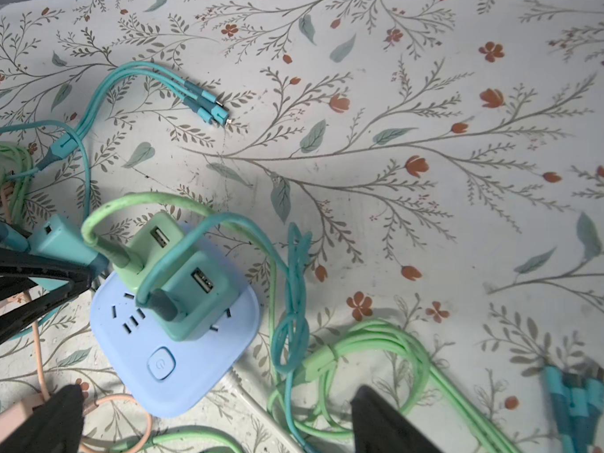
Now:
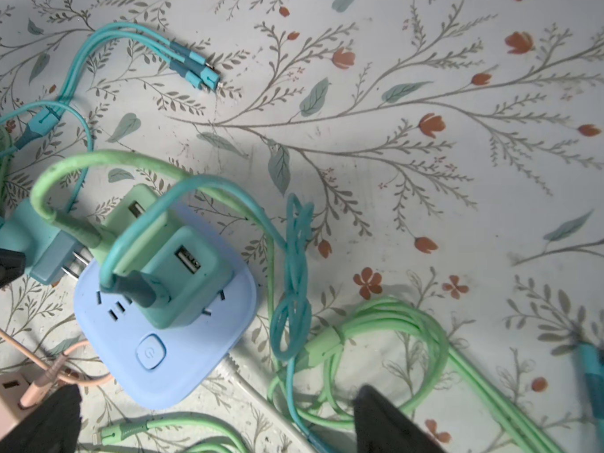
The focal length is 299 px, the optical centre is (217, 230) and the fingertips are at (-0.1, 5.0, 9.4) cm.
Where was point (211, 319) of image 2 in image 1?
[218, 334]
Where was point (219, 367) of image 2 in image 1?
[223, 380]
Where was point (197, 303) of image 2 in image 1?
[207, 320]
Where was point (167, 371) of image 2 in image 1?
[176, 381]
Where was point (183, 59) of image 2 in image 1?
[196, 96]
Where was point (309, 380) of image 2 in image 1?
[305, 394]
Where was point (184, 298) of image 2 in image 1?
[198, 314]
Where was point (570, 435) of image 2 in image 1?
[538, 450]
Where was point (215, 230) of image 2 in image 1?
[222, 253]
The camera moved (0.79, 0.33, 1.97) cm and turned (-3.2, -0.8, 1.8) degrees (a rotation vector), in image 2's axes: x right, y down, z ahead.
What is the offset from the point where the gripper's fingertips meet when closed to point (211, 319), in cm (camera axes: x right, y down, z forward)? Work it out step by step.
Same point in image 1: (218, 334)
Lens distortion: small
Corrected for the turn = (218, 334) rotated by (3.2, 0.8, -1.8) degrees = (225, 315)
Shift in x = 225 - 211 = 14 px
Pixels from centre = 225 - 217 = 8 px
Depth = (focal length * move right - pixels from centre * move ahead) / shift = (299 * 0.79 - 8 * 1.97) / 14 = (236.21 - 15.76) / 14 = 220.45 / 14 = 15.7 cm
Right of the camera ~ -0.3 cm
Down from the camera ~ 4.4 cm
Offset = (right, down, depth) - fingertips = (-0.3, 4.4, 15.7) - (-0.1, 5.0, 9.4) = (-0.2, -0.6, 6.3) cm
Would closing now pinch that exact spot? no
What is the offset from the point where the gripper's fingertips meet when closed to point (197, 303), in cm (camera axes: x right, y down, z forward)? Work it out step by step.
Same point in image 1: (207, 320)
Lens distortion: small
Corrected for the turn = (207, 320) rotated by (3.2, 0.8, -1.8) degrees = (214, 302)
Shift in x = 214 - 197 = 17 px
Pixels from centre = 214 - 217 = -3 px
Depth = (focal length * move right - pixels from centre * move ahead) / shift = (299 * 0.79 - (-3) * 1.97) / 17 = (236.21 - (-5.91)) / 17 = 242.12 / 17 = 14.2 cm
Right of the camera ~ -0.9 cm
Down from the camera ~ 3.2 cm
Offset = (right, down, depth) - fingertips = (-0.9, 3.2, 14.2) - (-0.1, 5.0, 9.4) = (-0.8, -1.8, 4.8) cm
Would closing now pinch that exact spot? no
